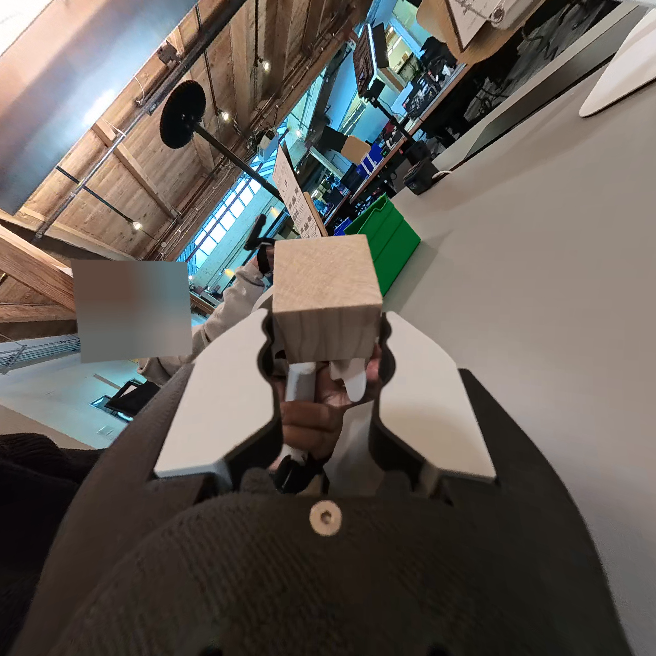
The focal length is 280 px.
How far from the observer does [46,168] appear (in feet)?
5.877

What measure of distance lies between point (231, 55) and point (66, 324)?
520.2 cm

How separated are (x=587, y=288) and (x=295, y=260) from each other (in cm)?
19.0

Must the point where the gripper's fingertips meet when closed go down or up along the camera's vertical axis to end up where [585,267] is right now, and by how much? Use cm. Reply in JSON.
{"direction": "up", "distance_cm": 3.5}

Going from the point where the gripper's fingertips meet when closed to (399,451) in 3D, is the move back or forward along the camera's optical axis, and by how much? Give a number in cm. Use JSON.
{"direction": "back", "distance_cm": 7.7}

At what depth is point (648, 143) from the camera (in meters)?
0.208

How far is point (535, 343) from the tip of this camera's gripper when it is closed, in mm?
148

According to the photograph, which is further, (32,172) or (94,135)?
(94,135)

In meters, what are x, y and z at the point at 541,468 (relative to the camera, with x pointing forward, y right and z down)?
(0.064, 0.049, 0.032)

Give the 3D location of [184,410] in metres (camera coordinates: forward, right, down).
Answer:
(0.075, -0.039, 0.023)

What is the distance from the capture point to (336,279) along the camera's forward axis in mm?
133

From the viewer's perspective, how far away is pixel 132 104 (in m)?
3.117

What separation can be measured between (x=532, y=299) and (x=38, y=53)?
115.98 inches

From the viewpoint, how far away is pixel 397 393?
0.083 metres

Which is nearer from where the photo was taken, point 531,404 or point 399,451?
point 399,451

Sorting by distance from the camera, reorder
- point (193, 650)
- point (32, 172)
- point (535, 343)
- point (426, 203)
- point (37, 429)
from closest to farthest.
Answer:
point (193, 650), point (535, 343), point (426, 203), point (32, 172), point (37, 429)

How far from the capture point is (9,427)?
112.04 inches

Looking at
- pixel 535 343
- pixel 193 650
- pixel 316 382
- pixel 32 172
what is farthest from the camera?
pixel 32 172

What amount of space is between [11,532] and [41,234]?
3.940 m

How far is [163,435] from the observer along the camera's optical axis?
0.226 ft

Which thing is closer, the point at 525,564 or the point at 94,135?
the point at 525,564

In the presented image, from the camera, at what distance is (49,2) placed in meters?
1.677

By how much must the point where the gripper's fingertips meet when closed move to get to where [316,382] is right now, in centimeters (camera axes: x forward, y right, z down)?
(11.4, -1.1, 5.9)

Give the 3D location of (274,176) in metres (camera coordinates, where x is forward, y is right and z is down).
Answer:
(1.400, -0.270, -0.769)

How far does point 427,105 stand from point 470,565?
8.321ft

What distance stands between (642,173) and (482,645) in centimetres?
30.2

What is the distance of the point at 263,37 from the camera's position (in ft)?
15.338
